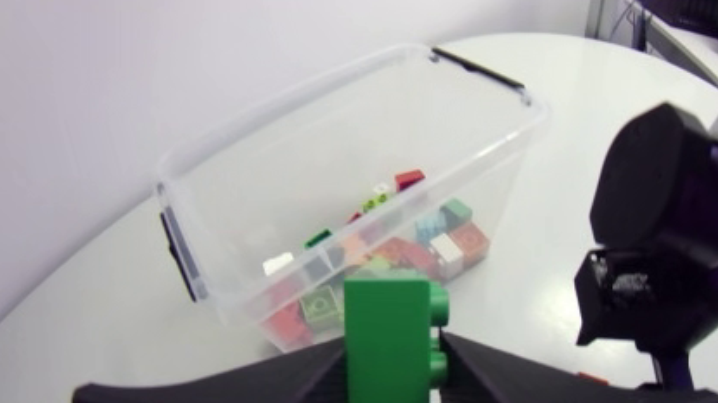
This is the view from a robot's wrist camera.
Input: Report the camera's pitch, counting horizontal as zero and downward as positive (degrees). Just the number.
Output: 44
